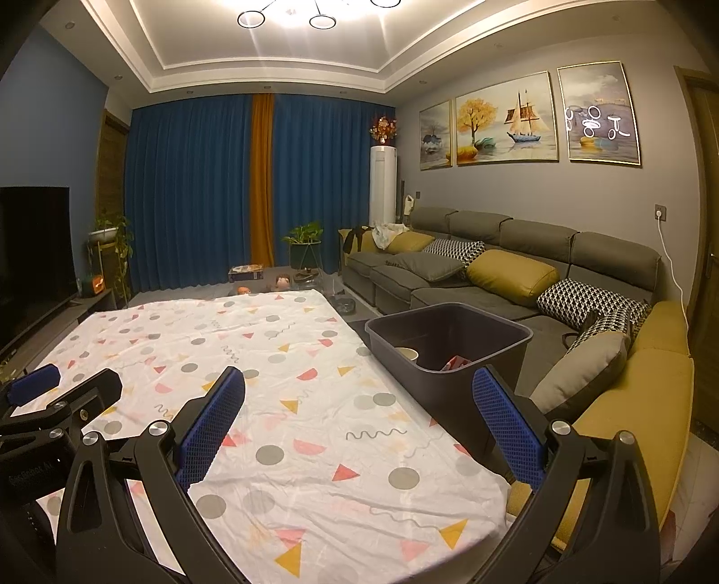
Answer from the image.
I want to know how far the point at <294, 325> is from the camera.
2.0 ft

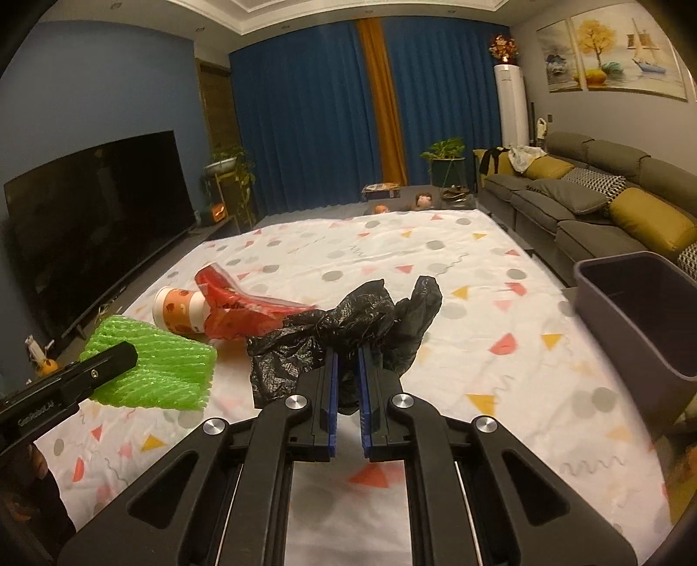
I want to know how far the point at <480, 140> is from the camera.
8.7 ft

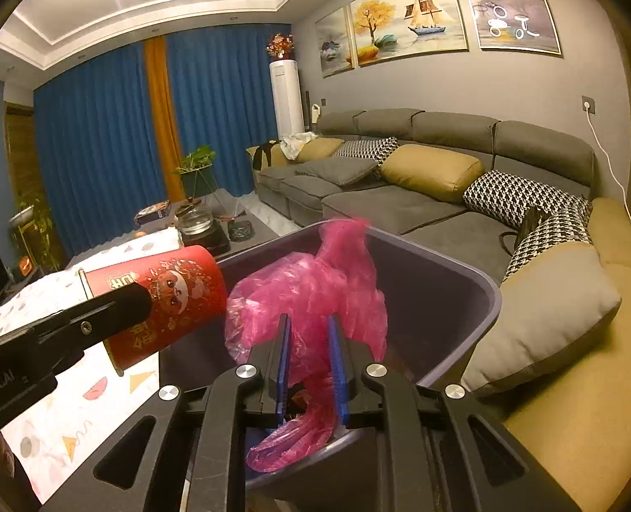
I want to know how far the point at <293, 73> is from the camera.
8.5 ft

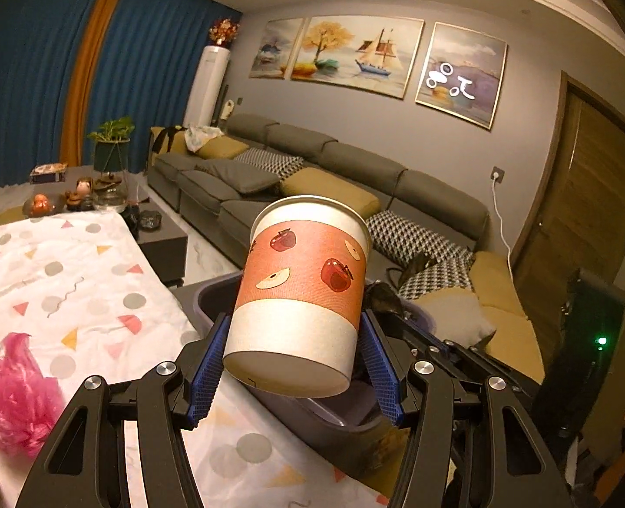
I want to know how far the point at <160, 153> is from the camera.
6.9 ft

